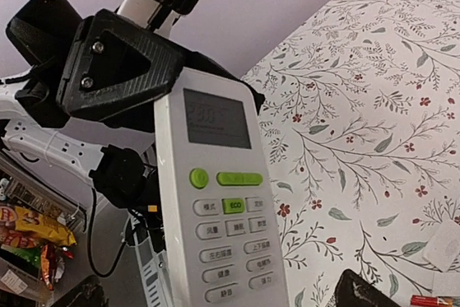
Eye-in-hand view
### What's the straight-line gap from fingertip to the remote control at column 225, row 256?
0.6 in

